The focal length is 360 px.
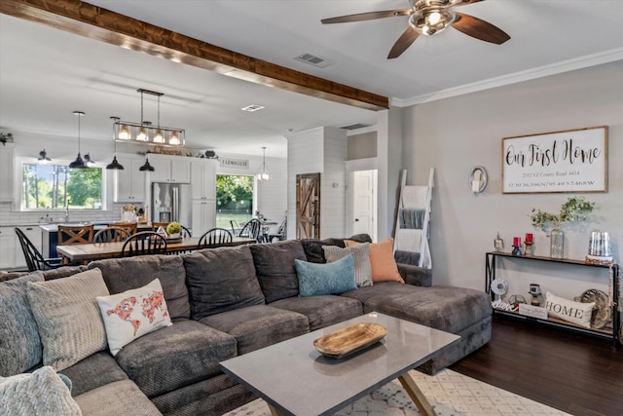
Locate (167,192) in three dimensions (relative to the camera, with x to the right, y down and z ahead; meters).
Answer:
(-3.35, -0.36, 8.49)

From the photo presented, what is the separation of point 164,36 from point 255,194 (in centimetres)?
784

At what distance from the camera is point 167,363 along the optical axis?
207 cm

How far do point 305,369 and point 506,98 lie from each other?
4052mm

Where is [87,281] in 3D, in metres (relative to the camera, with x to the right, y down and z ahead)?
(-1.41, 0.46, 2.29)

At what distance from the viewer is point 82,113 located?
19.3 feet

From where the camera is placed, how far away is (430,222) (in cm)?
507

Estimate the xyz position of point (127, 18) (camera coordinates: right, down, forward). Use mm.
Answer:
(-1446, -1481, 2854)

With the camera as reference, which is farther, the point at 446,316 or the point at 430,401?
the point at 446,316

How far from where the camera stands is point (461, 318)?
3.03 metres

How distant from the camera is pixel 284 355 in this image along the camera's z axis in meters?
1.99

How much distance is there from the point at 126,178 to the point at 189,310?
6439 millimetres

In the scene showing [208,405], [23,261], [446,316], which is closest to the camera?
[208,405]

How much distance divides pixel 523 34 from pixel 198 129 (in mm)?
5725

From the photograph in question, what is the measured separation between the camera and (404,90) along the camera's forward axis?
4828 millimetres

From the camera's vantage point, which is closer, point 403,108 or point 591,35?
point 591,35

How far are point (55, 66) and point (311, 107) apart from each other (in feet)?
10.5

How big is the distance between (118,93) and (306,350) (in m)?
4.41

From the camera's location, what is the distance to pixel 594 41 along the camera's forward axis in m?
3.32

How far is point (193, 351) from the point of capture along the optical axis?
218 centimetres

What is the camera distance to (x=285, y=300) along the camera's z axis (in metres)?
3.24

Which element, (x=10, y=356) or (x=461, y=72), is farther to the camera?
(x=461, y=72)

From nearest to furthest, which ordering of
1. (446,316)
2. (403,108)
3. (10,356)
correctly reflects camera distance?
(10,356), (446,316), (403,108)
